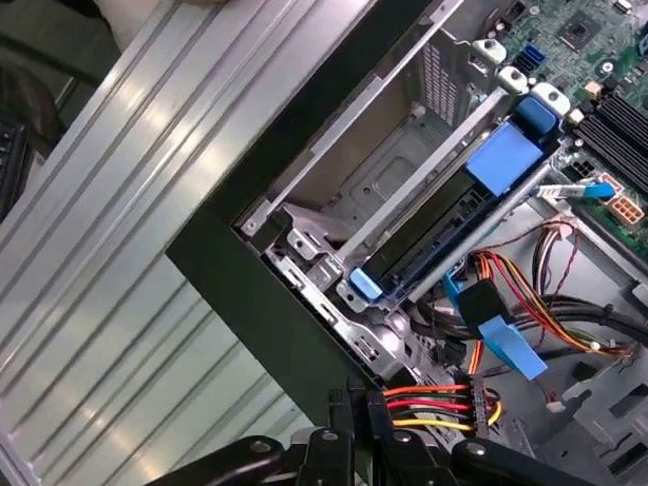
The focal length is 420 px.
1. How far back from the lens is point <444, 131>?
Approximately 13.0 inches.
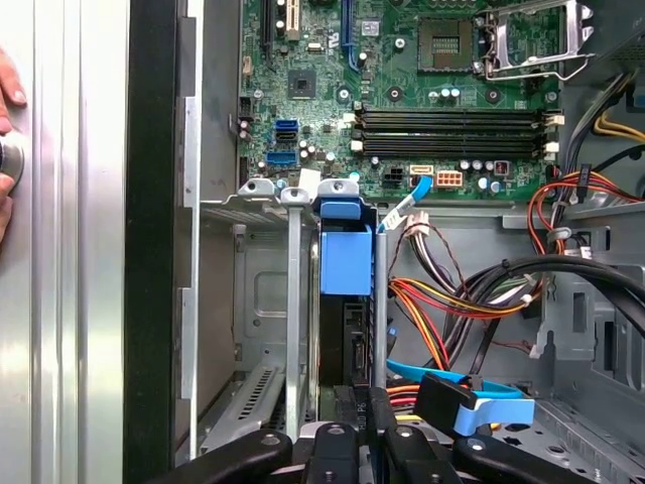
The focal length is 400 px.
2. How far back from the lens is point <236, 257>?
Approximately 12.7 inches.
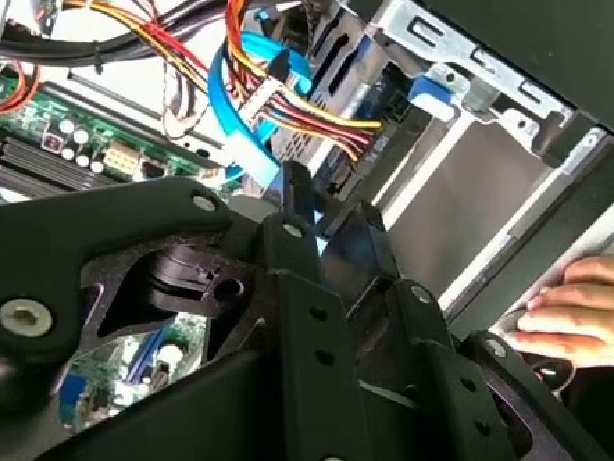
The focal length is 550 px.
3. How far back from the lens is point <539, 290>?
Approximately 19.0 inches.
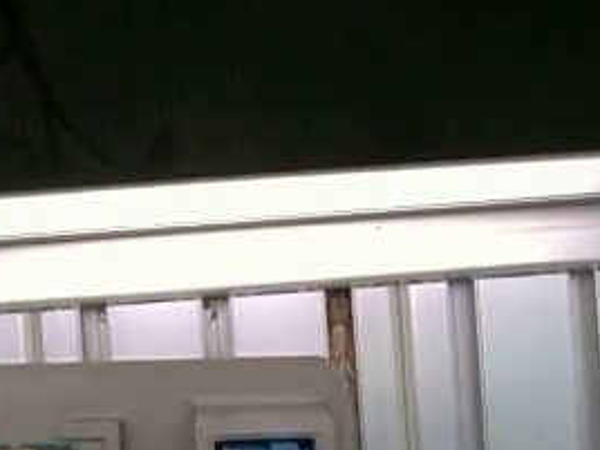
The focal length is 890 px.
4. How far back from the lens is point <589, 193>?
Approximately 11.7 inches.
